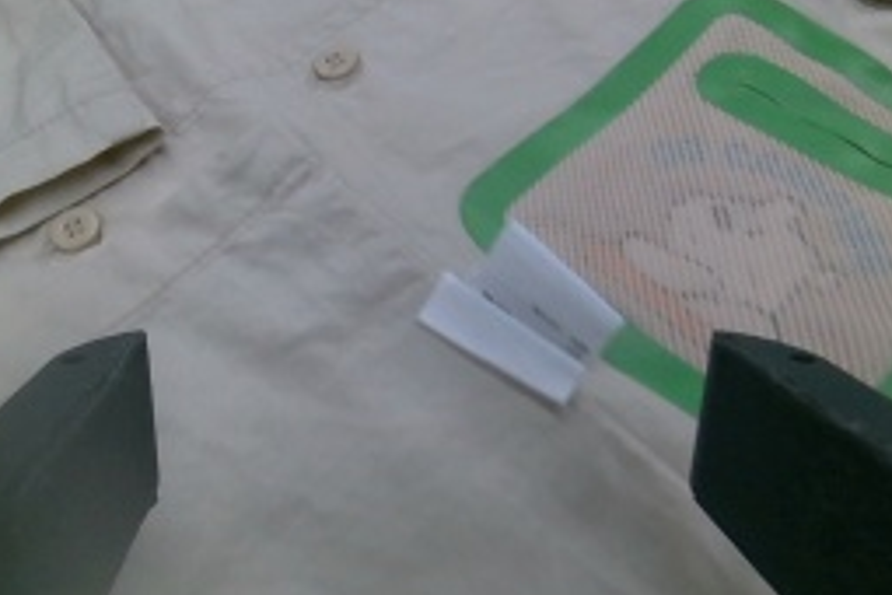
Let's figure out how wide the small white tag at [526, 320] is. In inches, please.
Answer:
About 1.0 inches
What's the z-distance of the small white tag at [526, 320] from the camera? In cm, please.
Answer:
About 13.5 centimetres
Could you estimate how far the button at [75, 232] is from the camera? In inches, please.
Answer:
About 6.3 inches
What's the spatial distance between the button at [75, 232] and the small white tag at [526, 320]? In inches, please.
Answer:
About 3.7 inches
